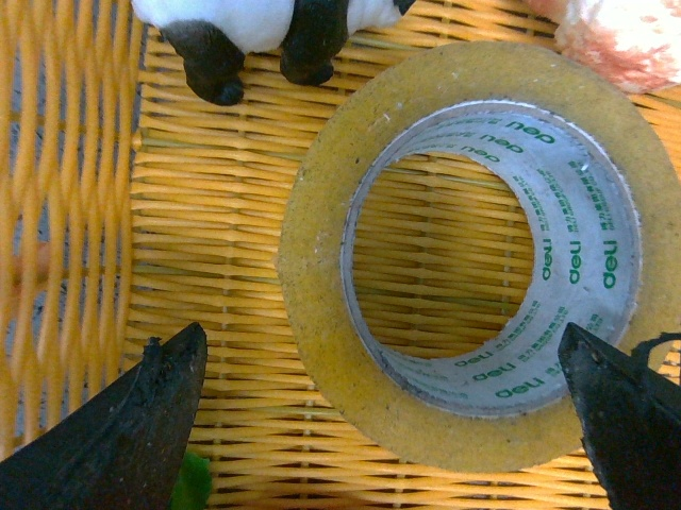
Please estimate how far pixel 289,224 lies from the tape @ 316,271. Report lengths in m. Reply in plain English.
The direct distance between pixel 289,224 and the tape @ 316,271 works out to 0.013 metres.

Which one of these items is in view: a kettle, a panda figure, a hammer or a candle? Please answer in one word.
Panda

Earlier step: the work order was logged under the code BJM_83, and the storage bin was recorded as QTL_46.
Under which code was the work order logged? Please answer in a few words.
Work order code BJM_83

Tell me the distance between the camera and the tape @ 316,271. Report lengths in m. Reply in plain English.
The distance from the camera to the tape @ 316,271 is 0.102 metres.

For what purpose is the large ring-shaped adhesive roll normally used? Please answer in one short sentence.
It is normally used for sealing boxes and packages.

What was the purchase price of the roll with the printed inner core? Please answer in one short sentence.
The purchase price cannot be determined from the photo.

